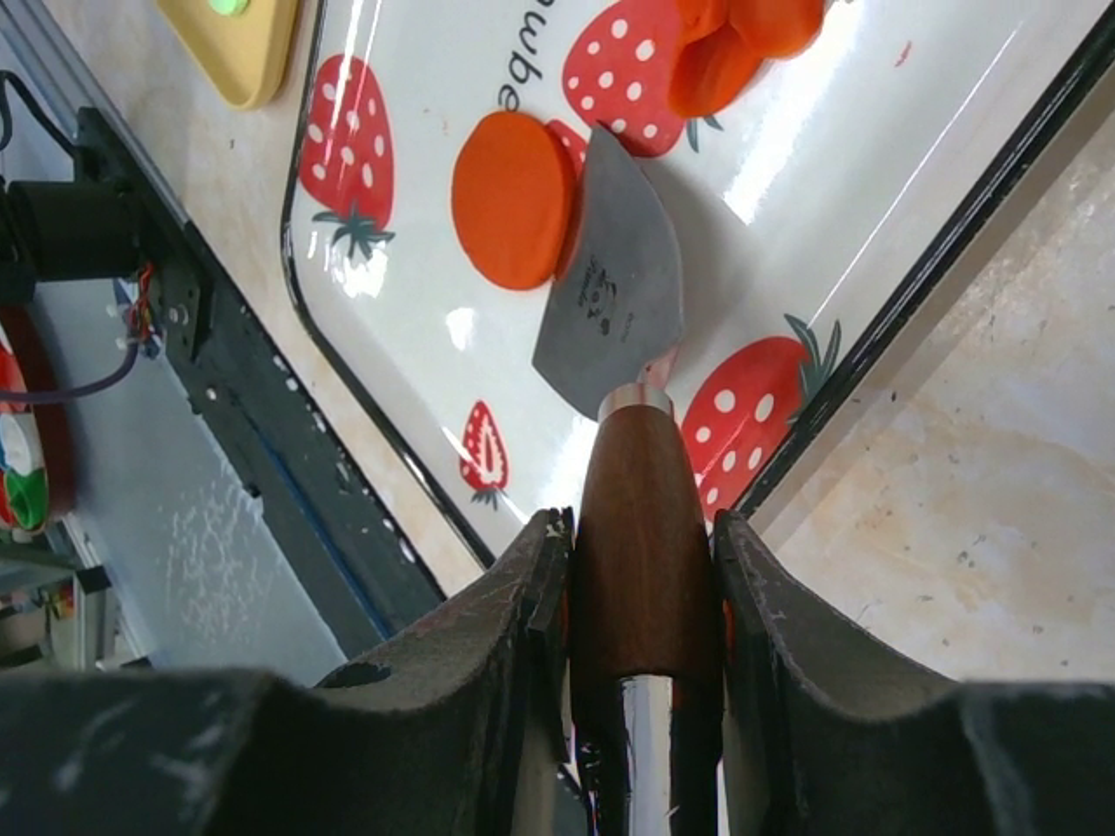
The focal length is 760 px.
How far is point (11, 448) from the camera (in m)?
0.749
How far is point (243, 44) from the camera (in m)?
0.372
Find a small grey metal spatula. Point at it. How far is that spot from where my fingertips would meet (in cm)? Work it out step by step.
Where the fingertips would meet: at (645, 527), depth: about 14.9 cm
Small grey metal spatula: at (612, 288), depth: about 24.5 cm
Ahead = object depth - fingertip depth = 24.5 - 14.9 = 9.6 cm
Right of the fingertips: about -1.4 cm
Down from the fingertips: about -6.4 cm
Straight-line distance = sqrt(ahead^2 + right^2 + down^2) = sqrt(9.6^2 + (-1.4)^2 + (-6.4)^2) = 11.6 cm
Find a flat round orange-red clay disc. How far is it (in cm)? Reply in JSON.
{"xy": [514, 197], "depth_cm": 27.0}
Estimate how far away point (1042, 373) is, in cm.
17.8
